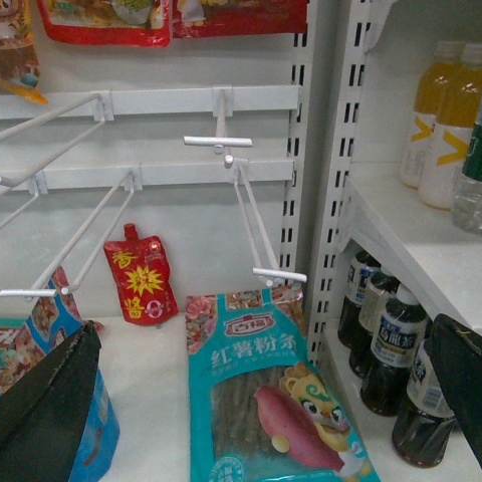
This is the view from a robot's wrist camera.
At what distance from the camera does the red pouch seen at (x=140, y=266) appear? Measure in meters. -> 0.644 m
The red pouch seen at (x=140, y=266) — how wide is it in reality? Measure in meters. -> 0.090 m
I want to know how far the teal noodle bag seen at (x=273, y=426) is from the camera. Measure in meters. -> 0.452 m
What is the distance between the teal noodle bag seen at (x=273, y=426) and the red pouch seen at (x=140, y=266), measured point to point? Measure in meters. -> 0.321 m
